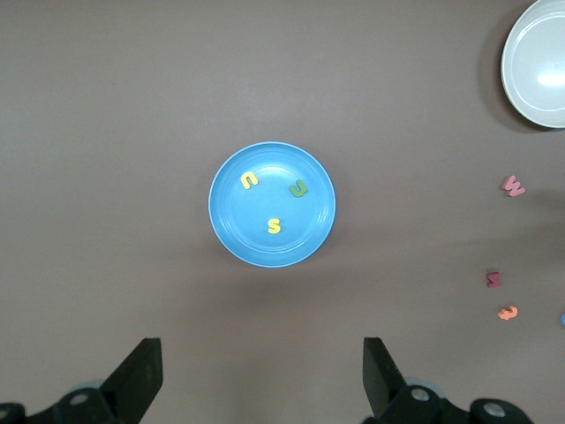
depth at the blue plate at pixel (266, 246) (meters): 0.557
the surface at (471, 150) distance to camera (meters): 0.549
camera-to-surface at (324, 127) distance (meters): 0.539
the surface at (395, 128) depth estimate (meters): 0.541
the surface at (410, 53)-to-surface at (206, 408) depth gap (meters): 0.087
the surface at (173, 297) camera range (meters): 0.577
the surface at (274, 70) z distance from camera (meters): 0.524
